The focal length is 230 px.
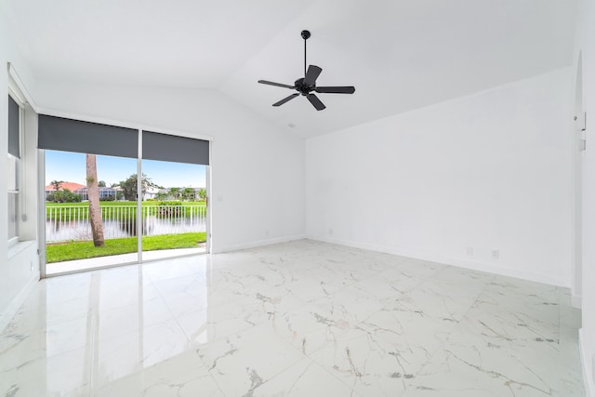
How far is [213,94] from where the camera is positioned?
4.79 meters

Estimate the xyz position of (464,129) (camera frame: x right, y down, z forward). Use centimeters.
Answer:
(275, -113, 375)

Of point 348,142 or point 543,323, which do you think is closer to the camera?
point 543,323

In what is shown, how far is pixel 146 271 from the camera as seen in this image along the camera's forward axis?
3.67m

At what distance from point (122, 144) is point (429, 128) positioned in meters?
5.40

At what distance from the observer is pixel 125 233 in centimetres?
538

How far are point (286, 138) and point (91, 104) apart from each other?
3866 mm

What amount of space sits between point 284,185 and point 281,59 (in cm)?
305

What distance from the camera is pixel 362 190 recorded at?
5.17 meters

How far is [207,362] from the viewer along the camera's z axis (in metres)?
1.64

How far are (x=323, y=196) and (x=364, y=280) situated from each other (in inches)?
121

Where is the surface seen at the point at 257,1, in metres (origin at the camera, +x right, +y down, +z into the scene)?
(-0.44, -2.17, 2.50)

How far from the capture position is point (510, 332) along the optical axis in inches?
78.1

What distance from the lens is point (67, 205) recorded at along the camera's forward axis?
4.47m

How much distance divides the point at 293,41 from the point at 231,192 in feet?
10.2

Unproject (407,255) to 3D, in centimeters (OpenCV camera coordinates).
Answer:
(213, 109, 439)

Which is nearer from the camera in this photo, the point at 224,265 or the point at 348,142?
the point at 224,265

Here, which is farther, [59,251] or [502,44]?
[59,251]

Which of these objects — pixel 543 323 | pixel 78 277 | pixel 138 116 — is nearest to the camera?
pixel 543 323

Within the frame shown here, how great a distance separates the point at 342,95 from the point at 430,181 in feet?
7.40

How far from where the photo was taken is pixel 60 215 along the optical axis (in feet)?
14.7

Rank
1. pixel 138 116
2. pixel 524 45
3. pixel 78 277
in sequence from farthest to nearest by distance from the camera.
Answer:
pixel 138 116 → pixel 78 277 → pixel 524 45

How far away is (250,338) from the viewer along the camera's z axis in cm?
191
